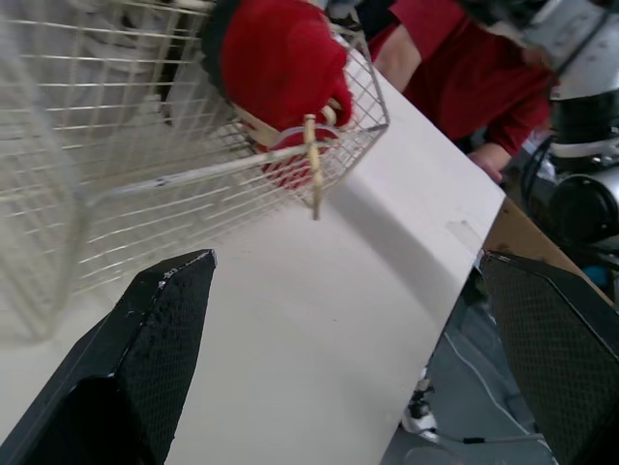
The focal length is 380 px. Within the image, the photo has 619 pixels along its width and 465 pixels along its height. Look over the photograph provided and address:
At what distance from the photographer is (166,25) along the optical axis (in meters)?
0.16

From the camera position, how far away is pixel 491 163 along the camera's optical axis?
1.09m

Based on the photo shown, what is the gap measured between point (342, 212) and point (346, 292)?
96 mm

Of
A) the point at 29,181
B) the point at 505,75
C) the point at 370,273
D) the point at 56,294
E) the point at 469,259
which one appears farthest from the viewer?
the point at 505,75

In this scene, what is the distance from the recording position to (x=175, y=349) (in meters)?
0.07

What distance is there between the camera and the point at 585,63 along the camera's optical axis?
292 mm

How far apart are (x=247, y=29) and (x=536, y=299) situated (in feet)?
0.49

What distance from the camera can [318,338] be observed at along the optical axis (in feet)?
0.87

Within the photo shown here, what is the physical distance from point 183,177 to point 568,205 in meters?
0.33

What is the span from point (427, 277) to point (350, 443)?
0.677 feet

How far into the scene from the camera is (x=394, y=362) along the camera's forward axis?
0.29 m

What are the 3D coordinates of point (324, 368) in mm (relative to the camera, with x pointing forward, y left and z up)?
(253, -9, -89)

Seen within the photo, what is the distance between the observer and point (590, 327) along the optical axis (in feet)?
0.20

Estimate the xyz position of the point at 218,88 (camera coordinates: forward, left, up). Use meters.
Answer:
(0.181, 0.044, 0.070)

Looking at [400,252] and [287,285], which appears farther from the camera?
[400,252]

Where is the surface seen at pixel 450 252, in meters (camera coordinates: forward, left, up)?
(0.455, -0.167, -0.021)

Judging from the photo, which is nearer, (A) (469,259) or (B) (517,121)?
(A) (469,259)

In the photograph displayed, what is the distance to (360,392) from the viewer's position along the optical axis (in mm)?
257

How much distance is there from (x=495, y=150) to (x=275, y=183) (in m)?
0.97

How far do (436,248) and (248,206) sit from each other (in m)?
0.24

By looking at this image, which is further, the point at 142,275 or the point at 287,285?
the point at 287,285

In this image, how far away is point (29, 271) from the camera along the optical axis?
19.0 cm

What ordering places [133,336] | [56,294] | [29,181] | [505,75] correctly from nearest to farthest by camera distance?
[133,336] < [56,294] < [29,181] < [505,75]
